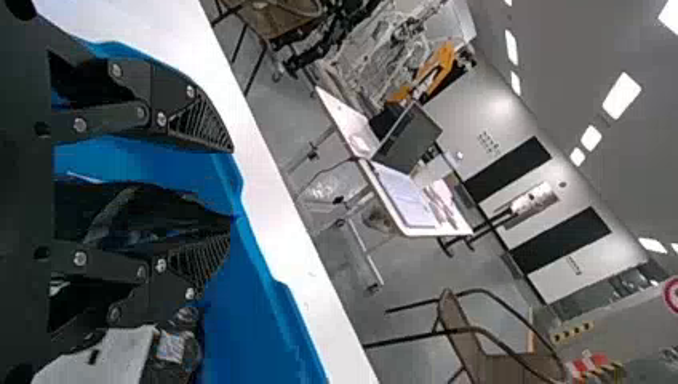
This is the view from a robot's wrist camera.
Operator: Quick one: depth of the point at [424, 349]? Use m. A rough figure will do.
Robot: 2.3 m from the camera.
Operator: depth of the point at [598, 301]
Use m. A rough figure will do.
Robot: 7.7 m, roughly.
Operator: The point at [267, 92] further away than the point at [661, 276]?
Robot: no
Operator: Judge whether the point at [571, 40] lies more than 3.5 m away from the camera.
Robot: yes
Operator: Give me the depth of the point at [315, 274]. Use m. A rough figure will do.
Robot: 0.4 m, roughly.
